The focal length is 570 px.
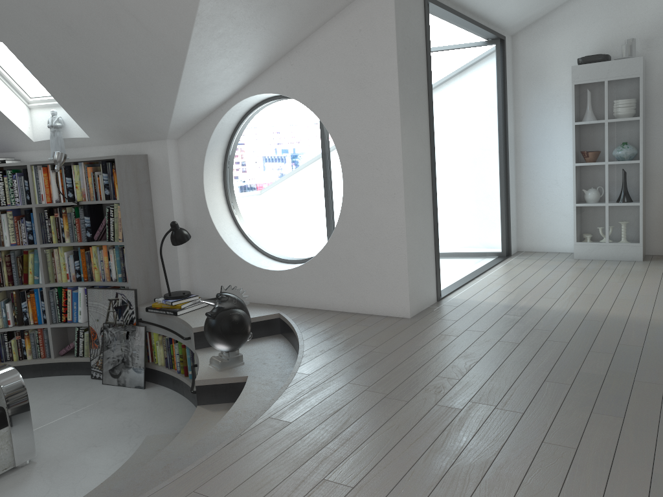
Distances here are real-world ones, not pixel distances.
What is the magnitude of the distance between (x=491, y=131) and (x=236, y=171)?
598 inches

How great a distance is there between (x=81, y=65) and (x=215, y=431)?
116 inches

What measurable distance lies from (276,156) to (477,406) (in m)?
32.9

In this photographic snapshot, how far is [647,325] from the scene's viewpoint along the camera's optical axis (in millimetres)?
3706

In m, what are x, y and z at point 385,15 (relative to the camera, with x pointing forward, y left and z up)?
(4.01, -0.38, 1.51)

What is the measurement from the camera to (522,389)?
2.85 m

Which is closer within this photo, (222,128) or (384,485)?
(384,485)

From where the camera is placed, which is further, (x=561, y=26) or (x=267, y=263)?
(x=561, y=26)

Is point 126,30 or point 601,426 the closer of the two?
point 601,426

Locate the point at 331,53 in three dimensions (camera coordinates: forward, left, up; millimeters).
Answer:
(4283, 2, 1328)

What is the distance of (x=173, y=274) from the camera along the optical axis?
5349 mm

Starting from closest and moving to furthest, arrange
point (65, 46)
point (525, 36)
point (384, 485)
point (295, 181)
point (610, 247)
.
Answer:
1. point (384, 485)
2. point (65, 46)
3. point (610, 247)
4. point (525, 36)
5. point (295, 181)

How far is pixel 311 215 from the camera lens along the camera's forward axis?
81.3ft

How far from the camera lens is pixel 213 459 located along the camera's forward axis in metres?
2.36

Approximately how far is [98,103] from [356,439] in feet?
12.2

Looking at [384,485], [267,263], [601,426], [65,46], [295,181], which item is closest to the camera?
[384,485]

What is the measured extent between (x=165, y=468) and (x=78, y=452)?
1.70 metres

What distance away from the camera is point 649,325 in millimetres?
3713

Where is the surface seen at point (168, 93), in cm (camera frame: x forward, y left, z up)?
(440, 125, 106)

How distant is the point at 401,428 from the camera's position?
252cm

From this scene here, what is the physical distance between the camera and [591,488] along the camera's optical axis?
6.51 feet

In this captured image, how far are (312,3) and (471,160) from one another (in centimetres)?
2479

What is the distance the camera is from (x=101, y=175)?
522 cm
